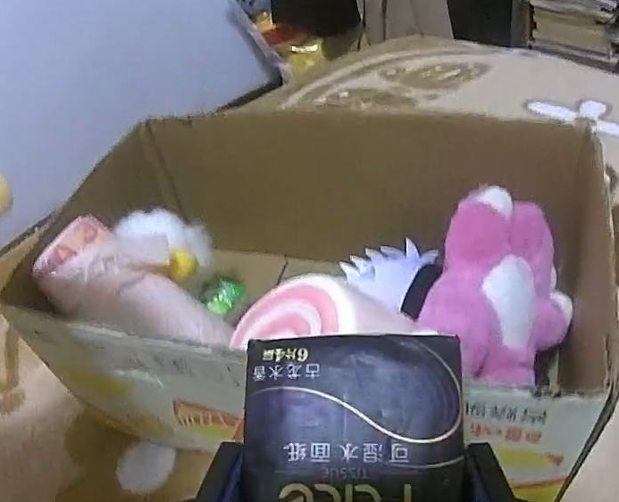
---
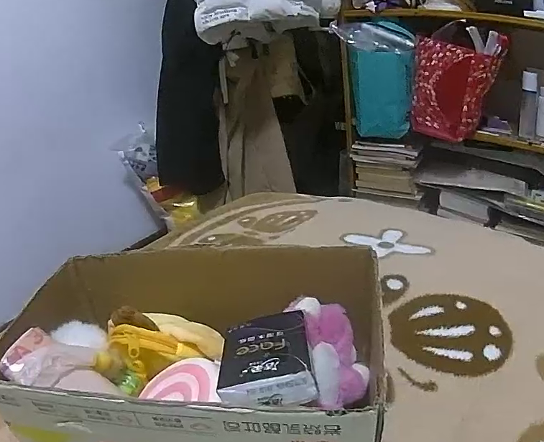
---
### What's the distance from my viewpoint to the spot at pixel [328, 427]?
7 inches.

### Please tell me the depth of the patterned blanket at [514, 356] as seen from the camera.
13 inches.

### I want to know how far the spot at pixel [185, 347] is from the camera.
12 inches.

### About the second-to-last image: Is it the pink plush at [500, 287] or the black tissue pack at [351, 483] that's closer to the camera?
The black tissue pack.

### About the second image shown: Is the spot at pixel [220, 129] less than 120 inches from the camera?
Yes.

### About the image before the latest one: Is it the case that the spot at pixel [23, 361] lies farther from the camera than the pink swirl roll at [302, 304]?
Yes.

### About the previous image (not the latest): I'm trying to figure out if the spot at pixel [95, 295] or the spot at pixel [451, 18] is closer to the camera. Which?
The spot at pixel [95, 295].

